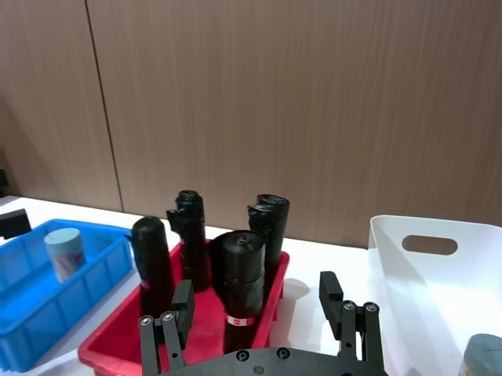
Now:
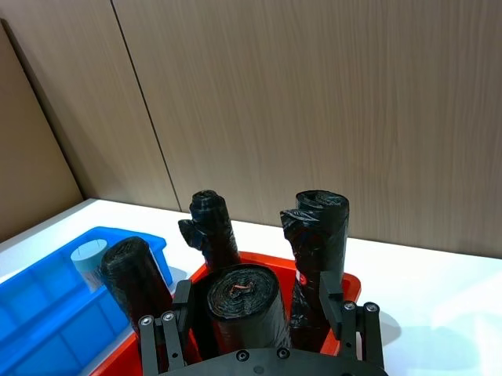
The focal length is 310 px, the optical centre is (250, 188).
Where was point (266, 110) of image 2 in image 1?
[219, 135]
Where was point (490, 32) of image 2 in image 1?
[363, 112]
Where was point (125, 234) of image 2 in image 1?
[91, 226]
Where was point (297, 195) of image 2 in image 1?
[258, 196]
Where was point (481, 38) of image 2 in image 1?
[359, 114]
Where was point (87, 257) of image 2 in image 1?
[62, 241]
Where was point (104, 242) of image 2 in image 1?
[76, 230]
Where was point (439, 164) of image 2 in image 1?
[334, 185]
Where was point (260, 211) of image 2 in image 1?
hidden
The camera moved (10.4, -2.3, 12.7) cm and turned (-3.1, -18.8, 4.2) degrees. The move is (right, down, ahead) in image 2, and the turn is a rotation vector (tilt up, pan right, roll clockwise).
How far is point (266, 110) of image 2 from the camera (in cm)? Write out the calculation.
Match in image 1: (219, 135)
Lens distortion: small
Without the rotation = (219, 135) rotated by (3.1, 18.8, -4.2) degrees = (318, 115)
Disparity in x = 318 - 266 = 52 px
Pixels from centre = 318 - 250 = 68 px
Depth = (focal length * move right - pixels from centre * move ahead) / disparity = (310 * 10.4 - 68 * 12.7) / 52 = (3224 - 863.6) / 52 = 2360.4 / 52 = 45.4 cm
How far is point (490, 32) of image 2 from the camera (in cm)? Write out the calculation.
Match in image 1: (363, 112)
Lens distortion: small
Without the rotation = (363, 112) rotated by (3.1, 18.8, -4.2) degrees = (494, 62)
Disparity in y = 62 - 32 = 30 px
Pixels from centre = 62 - 188 = -126 px
Depth = (focal length * move down - pixels from centre * move ahead) / disparity = (310 * (-2.3) - (-126) * 12.7) / 30 = (-713 - (-1600.2)) / 30 = 887.2 / 30 = 29.6 cm
